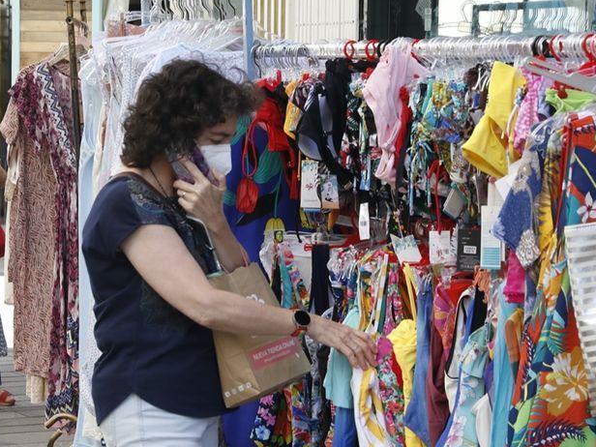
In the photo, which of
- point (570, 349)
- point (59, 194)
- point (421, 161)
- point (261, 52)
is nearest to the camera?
point (570, 349)

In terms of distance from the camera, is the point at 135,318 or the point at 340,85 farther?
the point at 340,85

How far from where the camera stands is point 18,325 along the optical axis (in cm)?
741

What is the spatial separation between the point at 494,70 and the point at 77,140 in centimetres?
284

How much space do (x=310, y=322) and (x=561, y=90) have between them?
91cm

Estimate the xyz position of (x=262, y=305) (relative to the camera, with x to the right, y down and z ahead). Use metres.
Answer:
(-0.09, 0.21, 3.77)

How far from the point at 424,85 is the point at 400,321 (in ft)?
2.43

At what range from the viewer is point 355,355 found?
4.07 metres

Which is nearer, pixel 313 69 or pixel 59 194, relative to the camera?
pixel 313 69

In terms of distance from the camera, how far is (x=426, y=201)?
4401mm

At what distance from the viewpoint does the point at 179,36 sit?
5.42 metres

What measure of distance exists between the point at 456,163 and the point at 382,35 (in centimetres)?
269

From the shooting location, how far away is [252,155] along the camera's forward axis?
4.93 m

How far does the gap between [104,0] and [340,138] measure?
10.7 metres

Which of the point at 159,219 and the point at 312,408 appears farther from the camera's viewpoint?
the point at 312,408

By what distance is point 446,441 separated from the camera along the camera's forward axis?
4162mm

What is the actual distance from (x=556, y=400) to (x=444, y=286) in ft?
2.61

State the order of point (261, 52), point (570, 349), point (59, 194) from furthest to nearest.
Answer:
point (59, 194), point (261, 52), point (570, 349)

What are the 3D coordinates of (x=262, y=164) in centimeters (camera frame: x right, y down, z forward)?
(-12, -20, 493)

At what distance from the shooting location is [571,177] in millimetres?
3645

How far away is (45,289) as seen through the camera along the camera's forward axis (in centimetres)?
726

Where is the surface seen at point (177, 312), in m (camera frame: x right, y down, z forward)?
(-0.31, 0.23, 3.72)

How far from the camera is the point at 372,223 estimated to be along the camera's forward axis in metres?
4.75
